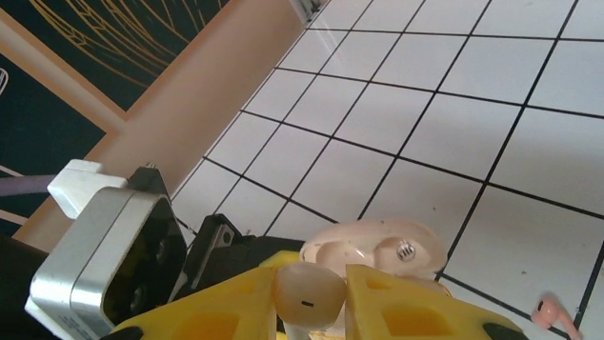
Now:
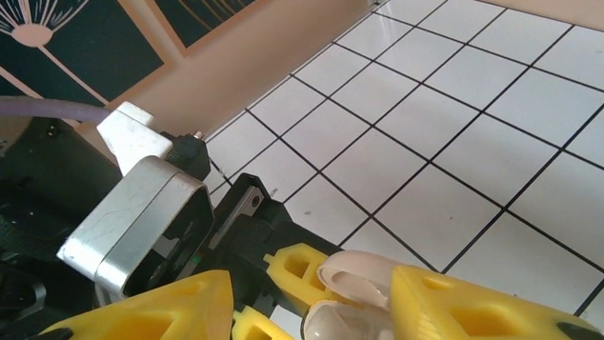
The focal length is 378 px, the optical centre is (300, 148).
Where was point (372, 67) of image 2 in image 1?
[319, 80]
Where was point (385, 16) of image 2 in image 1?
[320, 29]
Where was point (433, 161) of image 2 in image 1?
[401, 155]
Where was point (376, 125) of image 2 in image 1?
[335, 135]
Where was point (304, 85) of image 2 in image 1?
[256, 116]
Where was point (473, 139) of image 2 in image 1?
[435, 121]
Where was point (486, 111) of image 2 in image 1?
[439, 90]
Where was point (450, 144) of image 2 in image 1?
[412, 133]
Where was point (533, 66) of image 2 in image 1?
[472, 34]
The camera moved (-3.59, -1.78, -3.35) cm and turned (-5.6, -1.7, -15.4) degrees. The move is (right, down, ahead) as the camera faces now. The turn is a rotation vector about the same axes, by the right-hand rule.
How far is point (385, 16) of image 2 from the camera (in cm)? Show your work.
Match in image 1: (320, 29)
Lens distortion: small
Corrected for the turn = (320, 29) rotated by (5.6, 1.7, 15.4) degrees = (369, -1)
Disparity in y = -1 − 16 = -17 px
Pixels from centre = -1 − 148 = -149 px
Depth = (focal length × move down − pixels from centre × move ahead) / disparity = (378 × (-1.78) − (-149) × (-3.35)) / (-17) = (-672.84 − 499.15) / (-17) = -1171.99 / (-17) = 68.9 cm
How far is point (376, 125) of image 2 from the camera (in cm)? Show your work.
Match in image 1: (335, 135)
Lens distortion: small
Corrected for the turn = (335, 135) rotated by (5.6, 1.7, 15.4) degrees = (354, 110)
Disparity in x = 354 − 376 = -22 px
Pixels from centre = 354 − 300 = 54 px
Depth = (focal length × move right − pixels from centre × move ahead) / disparity = (378 × (-3.59) − 54 × (-3.35)) / (-22) = (-1357.02 − (-180.9)) / (-22) = -1176.12 / (-22) = 53.5 cm
